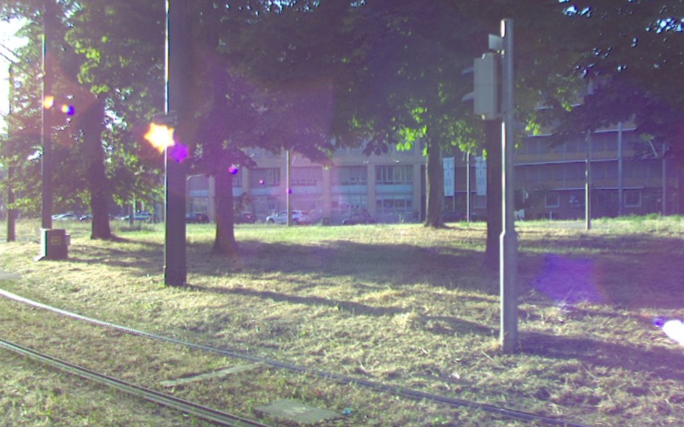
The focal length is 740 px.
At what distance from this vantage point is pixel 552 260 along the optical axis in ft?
47.6

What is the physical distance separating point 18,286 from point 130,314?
595 cm

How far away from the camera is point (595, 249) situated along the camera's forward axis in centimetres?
1600

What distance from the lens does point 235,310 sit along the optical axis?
10.3m

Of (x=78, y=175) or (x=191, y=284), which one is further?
(x=78, y=175)

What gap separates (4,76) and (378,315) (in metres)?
26.3

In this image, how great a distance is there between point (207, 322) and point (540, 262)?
7.01 meters

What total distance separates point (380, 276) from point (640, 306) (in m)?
4.89

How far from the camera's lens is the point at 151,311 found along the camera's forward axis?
1110 centimetres

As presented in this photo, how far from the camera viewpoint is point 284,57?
15.0 meters

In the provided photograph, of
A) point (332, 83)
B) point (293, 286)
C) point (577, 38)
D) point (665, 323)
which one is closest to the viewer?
point (665, 323)

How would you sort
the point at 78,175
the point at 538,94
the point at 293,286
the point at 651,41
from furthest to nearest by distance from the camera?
the point at 78,175 > the point at 538,94 > the point at 293,286 > the point at 651,41

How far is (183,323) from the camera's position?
33.1 ft

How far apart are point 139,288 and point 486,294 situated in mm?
6636

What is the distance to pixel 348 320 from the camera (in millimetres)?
8958

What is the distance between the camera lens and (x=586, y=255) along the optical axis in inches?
601

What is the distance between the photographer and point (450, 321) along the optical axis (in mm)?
8400

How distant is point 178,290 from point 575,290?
21.5 ft

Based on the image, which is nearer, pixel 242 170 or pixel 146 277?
pixel 146 277

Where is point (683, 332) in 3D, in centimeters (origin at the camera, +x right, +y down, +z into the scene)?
(335, 113, 724)

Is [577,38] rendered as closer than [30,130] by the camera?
Yes

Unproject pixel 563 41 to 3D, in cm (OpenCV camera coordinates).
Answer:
(277, -209, 922)

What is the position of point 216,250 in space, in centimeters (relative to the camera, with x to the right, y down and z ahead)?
(-372, 105, 2187)
